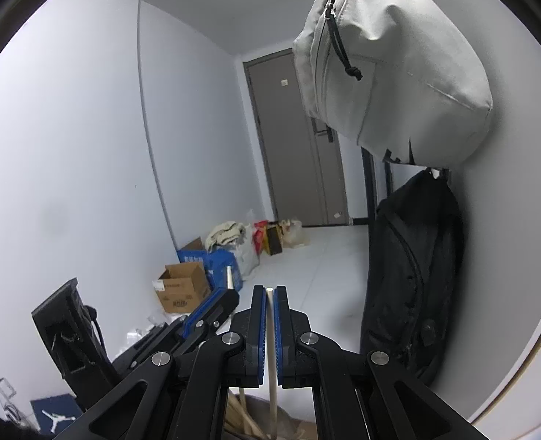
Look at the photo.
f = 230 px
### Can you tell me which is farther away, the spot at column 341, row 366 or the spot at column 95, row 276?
Of the spot at column 341, row 366 and the spot at column 95, row 276, the one with the larger depth is the spot at column 95, row 276.

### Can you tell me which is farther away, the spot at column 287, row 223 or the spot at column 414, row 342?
Of the spot at column 287, row 223 and the spot at column 414, row 342, the one with the larger depth is the spot at column 287, row 223.

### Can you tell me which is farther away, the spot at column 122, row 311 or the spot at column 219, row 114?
Of the spot at column 122, row 311 and the spot at column 219, row 114, the one with the larger depth is the spot at column 219, row 114.

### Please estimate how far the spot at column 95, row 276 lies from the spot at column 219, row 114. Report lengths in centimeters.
The Euclidean distance from the spot at column 95, row 276 to the spot at column 219, row 114 measures 165.2 cm.

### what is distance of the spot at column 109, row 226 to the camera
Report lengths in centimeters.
The camera depth at the spot at column 109, row 226 is 91.5 cm.

